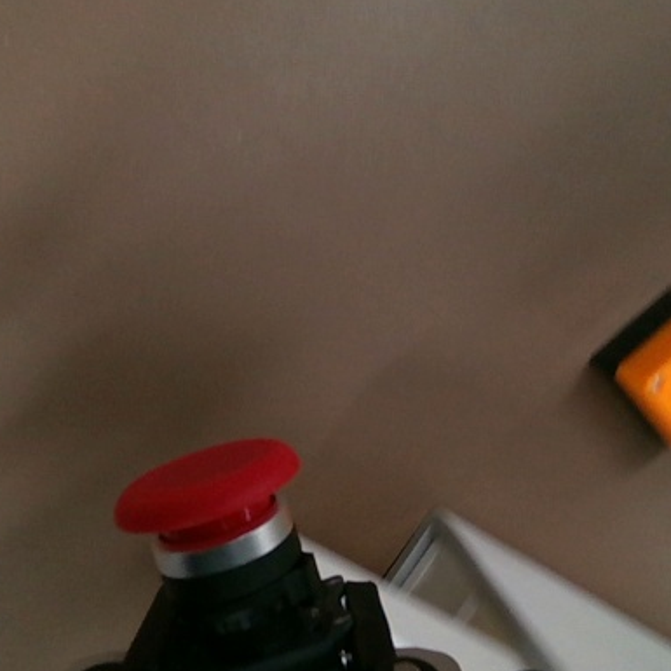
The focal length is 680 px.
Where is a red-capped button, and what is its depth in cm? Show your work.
Location: (206, 499)
Endpoints: (125, 531), (299, 461)
Apparent size = sqrt((299 - 125)^2 + (531 - 461)^2) = 188 px
Real size: about 3.8 cm
Depth = focal length * real size / apparent size = 680 * 3.8 / 188 = 13.7 cm
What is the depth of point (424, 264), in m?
0.406
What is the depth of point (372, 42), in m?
0.370
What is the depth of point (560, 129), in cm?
39.3
